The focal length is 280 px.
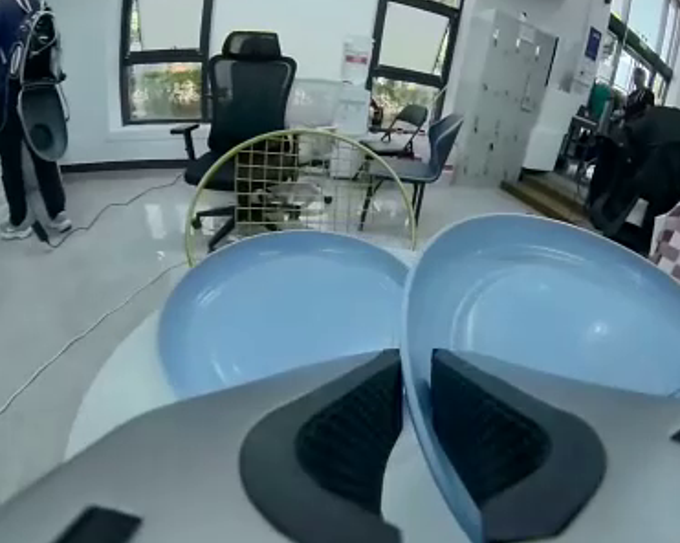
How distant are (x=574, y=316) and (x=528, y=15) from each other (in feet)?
12.391

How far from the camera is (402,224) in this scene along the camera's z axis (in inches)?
72.48

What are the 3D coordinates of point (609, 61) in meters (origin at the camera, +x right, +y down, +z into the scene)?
(3.957, -3.089, 2.113)

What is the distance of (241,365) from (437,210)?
2.086m

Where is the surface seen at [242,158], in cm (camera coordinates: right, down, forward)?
(-52.6, -56.1, 138.2)

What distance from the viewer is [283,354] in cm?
26.3

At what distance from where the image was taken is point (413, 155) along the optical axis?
2095 millimetres

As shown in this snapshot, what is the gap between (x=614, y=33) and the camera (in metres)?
1.822

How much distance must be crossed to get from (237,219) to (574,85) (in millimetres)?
4229

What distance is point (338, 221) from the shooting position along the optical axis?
1873 mm

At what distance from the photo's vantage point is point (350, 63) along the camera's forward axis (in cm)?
193.2

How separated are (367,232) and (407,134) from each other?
1334mm

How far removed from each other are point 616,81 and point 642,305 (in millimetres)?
5488

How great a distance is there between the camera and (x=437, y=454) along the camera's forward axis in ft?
0.291

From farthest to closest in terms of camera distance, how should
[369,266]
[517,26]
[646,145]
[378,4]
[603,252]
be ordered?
[378,4] → [517,26] → [646,145] → [369,266] → [603,252]

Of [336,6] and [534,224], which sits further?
[336,6]

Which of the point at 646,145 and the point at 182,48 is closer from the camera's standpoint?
the point at 646,145

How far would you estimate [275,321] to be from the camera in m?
0.287

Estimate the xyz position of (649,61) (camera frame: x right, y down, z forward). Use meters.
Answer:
(5.223, -3.483, 1.949)

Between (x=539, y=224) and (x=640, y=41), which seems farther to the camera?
(x=640, y=41)

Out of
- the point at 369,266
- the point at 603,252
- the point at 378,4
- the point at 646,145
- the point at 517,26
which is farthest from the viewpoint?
the point at 378,4

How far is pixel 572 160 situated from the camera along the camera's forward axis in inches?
110.08

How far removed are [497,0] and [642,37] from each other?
3397 mm
